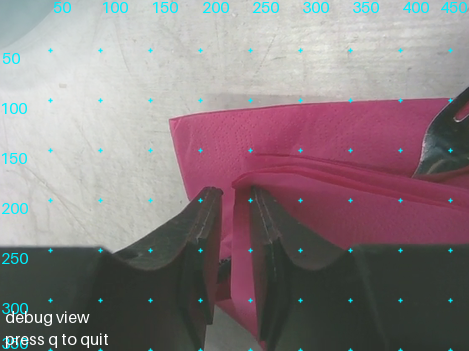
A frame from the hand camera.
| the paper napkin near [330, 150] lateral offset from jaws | right by 4.4 cm |
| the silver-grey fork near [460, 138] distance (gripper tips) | 9.3 cm |
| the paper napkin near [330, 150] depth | 14.4 cm |
